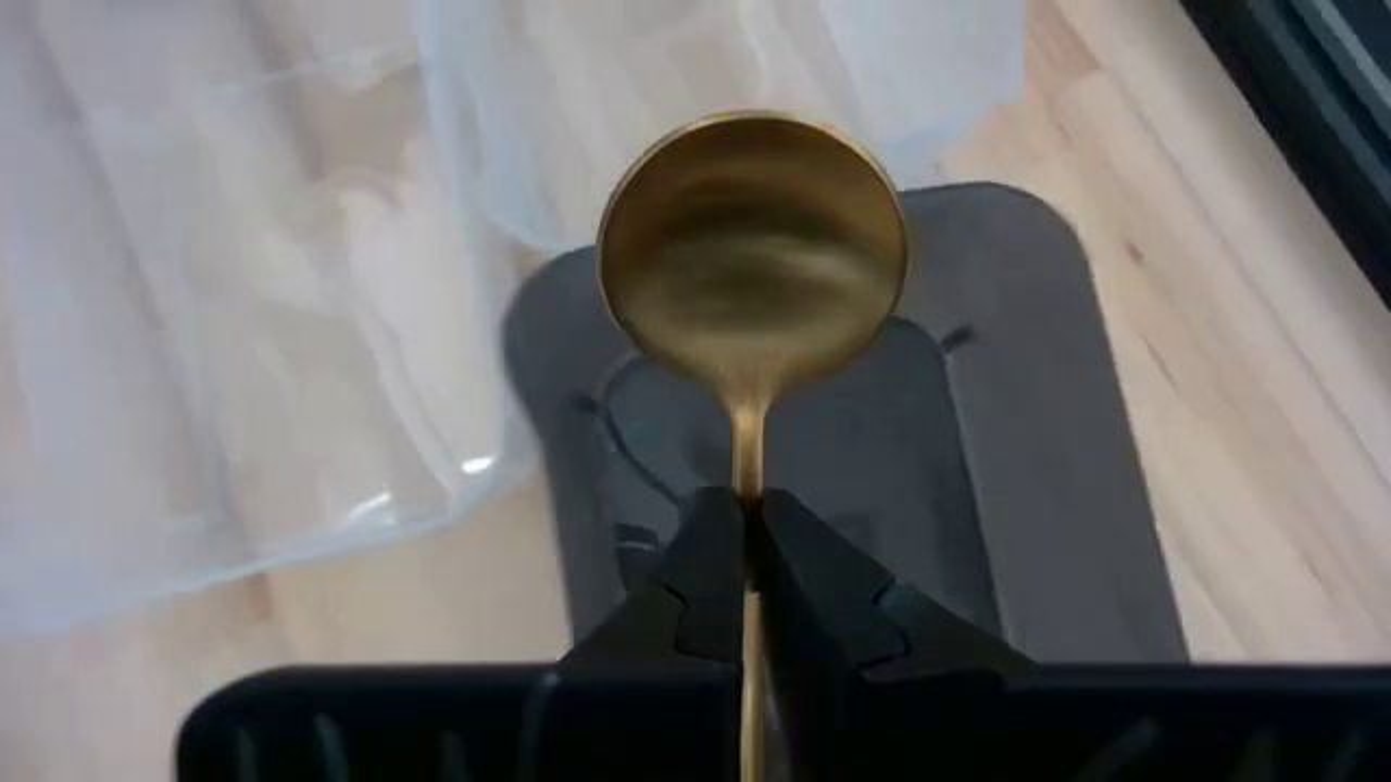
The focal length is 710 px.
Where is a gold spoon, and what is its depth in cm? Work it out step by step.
Position in the image: (750, 229)
Opposite edges: (609, 202), (846, 359)
Span in the image = sqrt((846 - 609)^2 + (359 - 202)^2) = 284 px
Actual span: about 3.8 cm
Distance from the camera = focal length * actual span / span in the image = 710 * 3.8 / 284 = 9.5 cm
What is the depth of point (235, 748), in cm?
3.5
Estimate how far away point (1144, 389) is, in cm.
23.8
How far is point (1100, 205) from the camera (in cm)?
24.7
